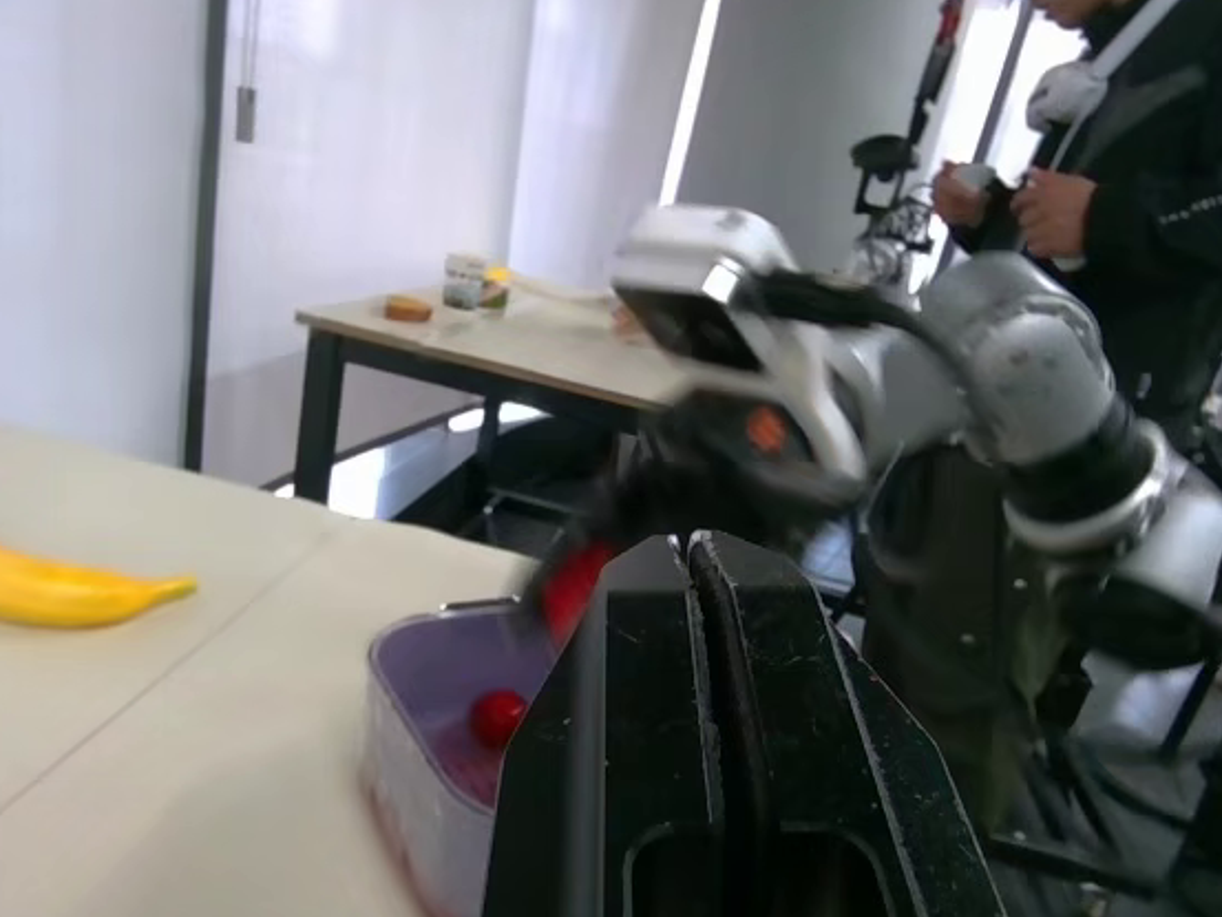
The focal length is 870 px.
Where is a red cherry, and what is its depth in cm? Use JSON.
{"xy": [498, 712], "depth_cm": 42.0}
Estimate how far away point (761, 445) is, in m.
0.233
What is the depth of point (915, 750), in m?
0.064
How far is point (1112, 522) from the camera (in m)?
0.330
